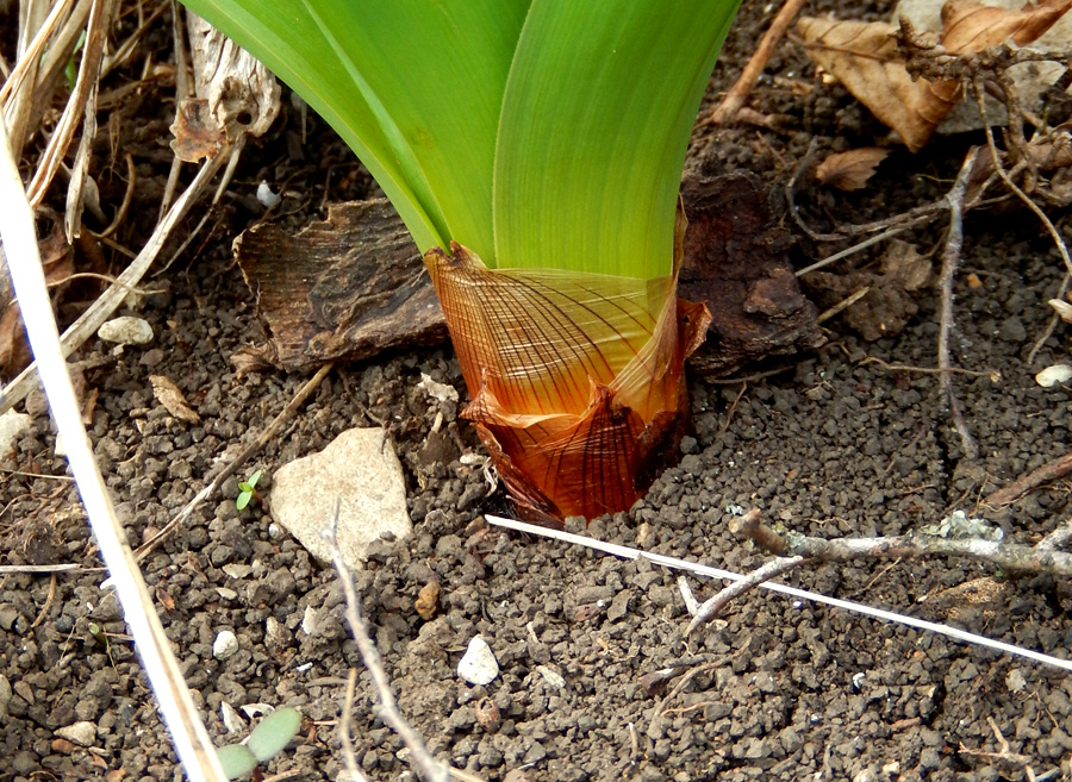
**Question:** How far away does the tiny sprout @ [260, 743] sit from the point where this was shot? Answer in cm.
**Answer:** 22.7 cm.

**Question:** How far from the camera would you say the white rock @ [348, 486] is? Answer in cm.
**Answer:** 28.3 cm.

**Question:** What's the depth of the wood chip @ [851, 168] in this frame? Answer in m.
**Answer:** 0.309 m.

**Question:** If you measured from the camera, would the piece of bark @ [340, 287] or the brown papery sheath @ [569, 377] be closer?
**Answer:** The brown papery sheath.

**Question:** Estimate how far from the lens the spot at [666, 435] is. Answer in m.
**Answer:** 0.266 m.

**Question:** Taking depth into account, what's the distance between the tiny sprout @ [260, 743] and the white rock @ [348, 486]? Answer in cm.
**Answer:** 6.6 cm.

